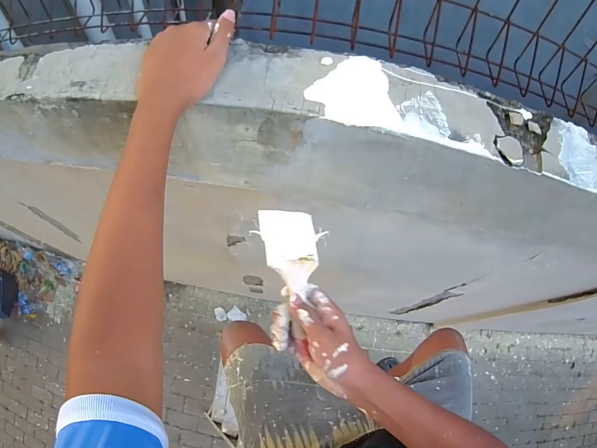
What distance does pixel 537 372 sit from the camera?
190.0 centimetres

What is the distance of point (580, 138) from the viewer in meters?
0.366

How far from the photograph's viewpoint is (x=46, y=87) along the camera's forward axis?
347 mm

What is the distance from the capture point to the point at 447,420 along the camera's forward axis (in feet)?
1.131

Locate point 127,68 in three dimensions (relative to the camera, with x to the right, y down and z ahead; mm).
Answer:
(-198, -184, 361)

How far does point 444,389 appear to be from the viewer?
0.570 meters

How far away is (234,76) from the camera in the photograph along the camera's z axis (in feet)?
1.205

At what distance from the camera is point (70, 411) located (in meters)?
0.181

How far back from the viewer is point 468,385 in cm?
59.4

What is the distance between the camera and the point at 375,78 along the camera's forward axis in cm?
36.5

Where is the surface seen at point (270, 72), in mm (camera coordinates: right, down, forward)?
(-28, -164, 366)

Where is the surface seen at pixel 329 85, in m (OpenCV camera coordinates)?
(0.034, -0.148, 0.366)
